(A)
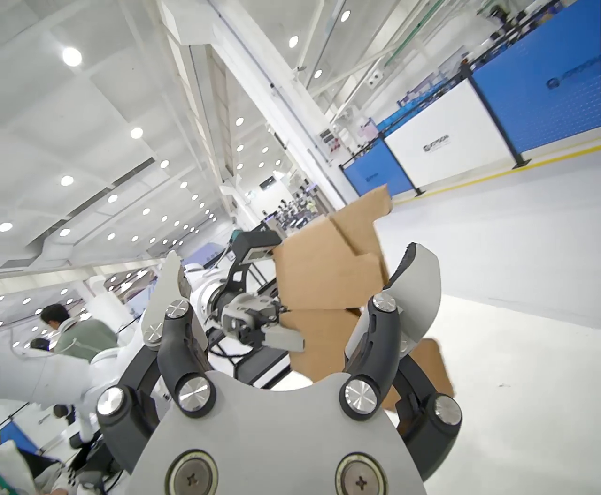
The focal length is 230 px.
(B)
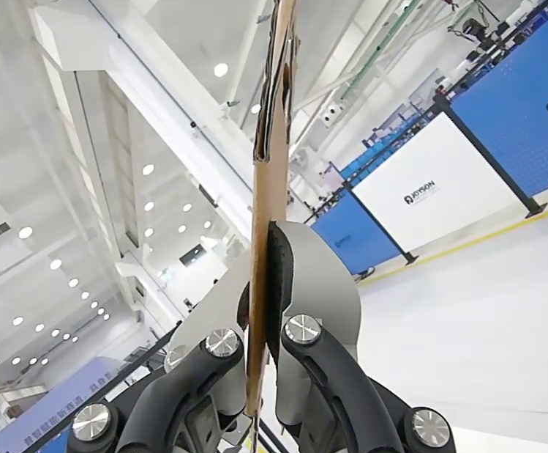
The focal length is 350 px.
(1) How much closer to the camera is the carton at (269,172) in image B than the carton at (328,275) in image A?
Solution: 12 cm
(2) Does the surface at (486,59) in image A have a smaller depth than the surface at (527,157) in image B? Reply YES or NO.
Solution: YES
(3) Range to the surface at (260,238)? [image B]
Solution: 11 cm
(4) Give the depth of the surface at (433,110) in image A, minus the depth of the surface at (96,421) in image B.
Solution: 261 cm
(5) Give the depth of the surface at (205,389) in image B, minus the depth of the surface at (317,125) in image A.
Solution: -382 cm
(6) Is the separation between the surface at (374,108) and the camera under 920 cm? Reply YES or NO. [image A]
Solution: YES
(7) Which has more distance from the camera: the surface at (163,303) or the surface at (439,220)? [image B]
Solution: the surface at (163,303)
